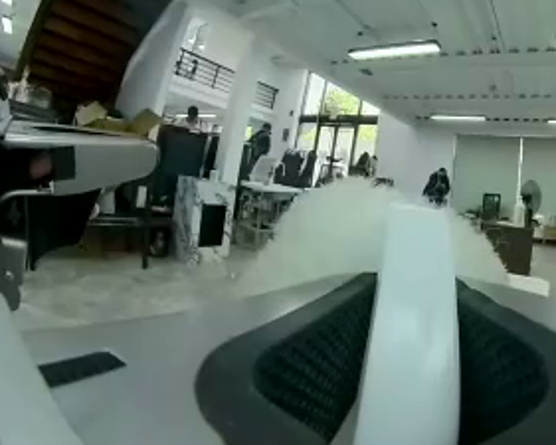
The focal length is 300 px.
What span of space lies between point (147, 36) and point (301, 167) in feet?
9.794

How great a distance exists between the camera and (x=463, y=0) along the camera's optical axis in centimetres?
182.3

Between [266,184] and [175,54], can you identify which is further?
[266,184]

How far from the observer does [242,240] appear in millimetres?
4235

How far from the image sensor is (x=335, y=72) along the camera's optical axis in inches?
172.45

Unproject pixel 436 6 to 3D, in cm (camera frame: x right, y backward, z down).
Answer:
(138.9, -207.2, -206.3)

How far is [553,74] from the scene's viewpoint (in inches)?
95.15

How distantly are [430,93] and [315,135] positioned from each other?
2.587 m

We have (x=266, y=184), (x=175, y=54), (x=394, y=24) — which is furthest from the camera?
(x=266, y=184)

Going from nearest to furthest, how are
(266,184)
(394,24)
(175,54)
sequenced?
(394,24) < (175,54) < (266,184)

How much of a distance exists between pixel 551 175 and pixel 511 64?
9.537ft

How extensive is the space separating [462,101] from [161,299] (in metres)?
5.022

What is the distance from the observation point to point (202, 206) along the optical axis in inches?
123.71

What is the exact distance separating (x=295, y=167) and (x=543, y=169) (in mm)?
4582

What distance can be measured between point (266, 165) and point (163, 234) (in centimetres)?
184.6

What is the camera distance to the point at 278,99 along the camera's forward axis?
6.225m

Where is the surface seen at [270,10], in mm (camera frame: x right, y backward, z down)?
(-255, -2816, -2208)

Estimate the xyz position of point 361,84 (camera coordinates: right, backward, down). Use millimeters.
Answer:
(1290, -4564, -2316)

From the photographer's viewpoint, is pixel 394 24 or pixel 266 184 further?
pixel 266 184

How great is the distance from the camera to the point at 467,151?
4.847 m

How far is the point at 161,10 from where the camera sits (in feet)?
10.443

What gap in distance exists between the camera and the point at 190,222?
124.63 inches
